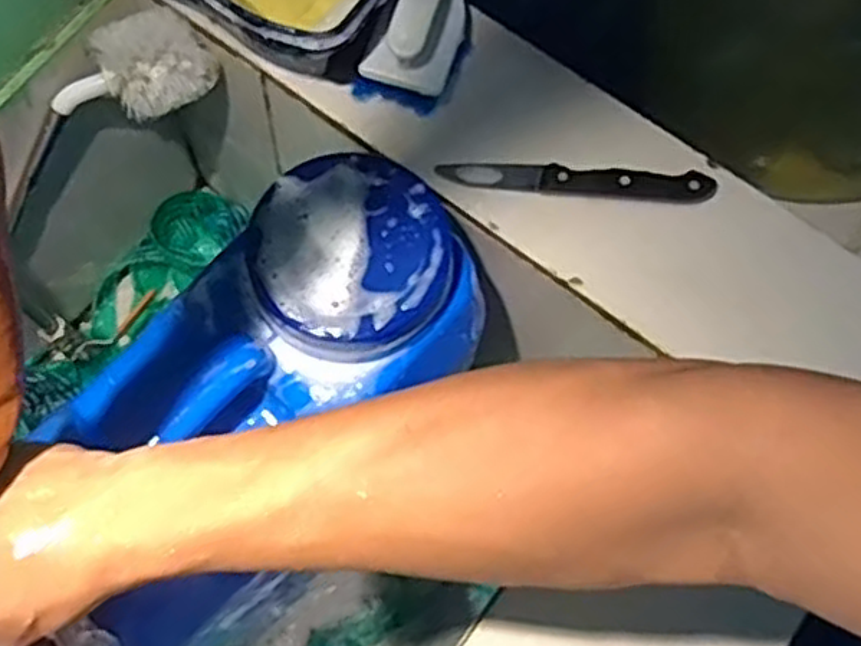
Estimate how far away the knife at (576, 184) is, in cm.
57.1
